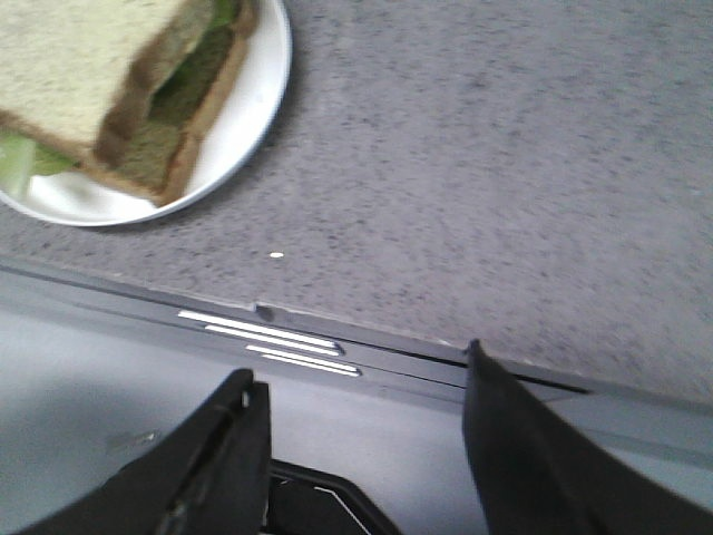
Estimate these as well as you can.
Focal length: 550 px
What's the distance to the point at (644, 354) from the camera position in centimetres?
25.2
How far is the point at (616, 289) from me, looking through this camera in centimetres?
26.2
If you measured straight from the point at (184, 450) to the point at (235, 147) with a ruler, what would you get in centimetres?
23.1
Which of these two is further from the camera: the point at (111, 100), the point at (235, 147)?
point at (235, 147)
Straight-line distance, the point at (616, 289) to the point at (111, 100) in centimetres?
24.4
